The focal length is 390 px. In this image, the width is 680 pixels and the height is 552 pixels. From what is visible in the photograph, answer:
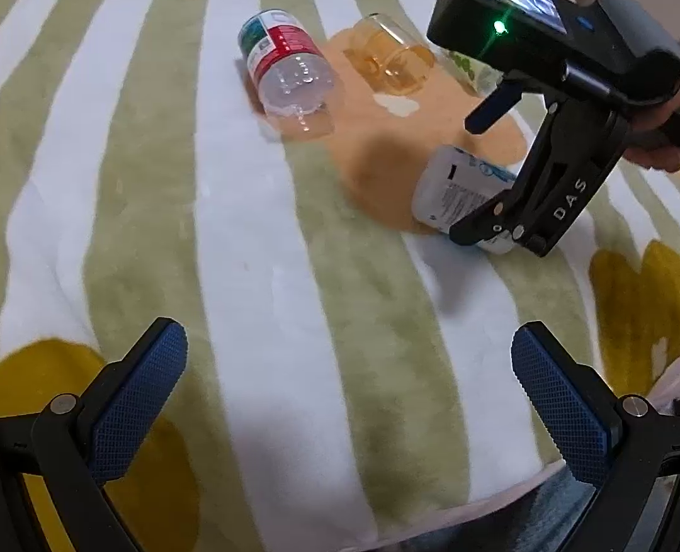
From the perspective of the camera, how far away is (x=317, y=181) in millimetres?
266

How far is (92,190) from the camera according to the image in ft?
0.72

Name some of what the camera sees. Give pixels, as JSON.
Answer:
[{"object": "blanket", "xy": [240, 48]}]

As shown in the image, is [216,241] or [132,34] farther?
[132,34]

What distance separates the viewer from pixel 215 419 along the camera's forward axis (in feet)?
0.60

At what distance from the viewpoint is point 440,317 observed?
0.24m

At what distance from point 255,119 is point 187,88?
2.84 inches

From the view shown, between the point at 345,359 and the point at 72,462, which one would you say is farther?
the point at 345,359

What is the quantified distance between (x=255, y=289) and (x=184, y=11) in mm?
346

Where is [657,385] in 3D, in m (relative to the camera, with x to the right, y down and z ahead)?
(0.322, 0.130, 0.293)

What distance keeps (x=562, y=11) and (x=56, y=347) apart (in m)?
0.30

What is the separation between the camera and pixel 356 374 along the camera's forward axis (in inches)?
8.38

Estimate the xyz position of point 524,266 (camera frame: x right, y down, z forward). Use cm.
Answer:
(14.1, -0.4, 27.5)

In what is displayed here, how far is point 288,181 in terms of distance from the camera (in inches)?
10.26

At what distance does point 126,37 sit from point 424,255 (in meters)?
0.36

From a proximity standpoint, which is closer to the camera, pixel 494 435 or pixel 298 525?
pixel 298 525

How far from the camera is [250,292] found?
0.22 metres

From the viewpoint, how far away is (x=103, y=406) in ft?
0.23
